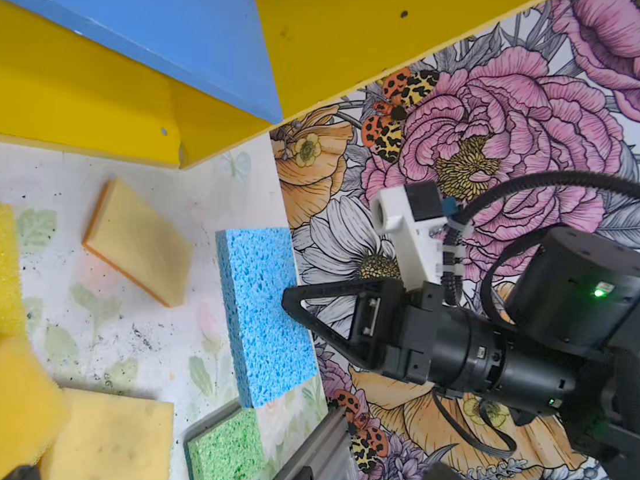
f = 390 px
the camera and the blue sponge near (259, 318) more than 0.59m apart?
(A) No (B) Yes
(A)
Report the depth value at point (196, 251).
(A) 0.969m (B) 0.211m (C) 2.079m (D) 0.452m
(D)
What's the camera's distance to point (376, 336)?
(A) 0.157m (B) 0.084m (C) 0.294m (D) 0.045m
(C)
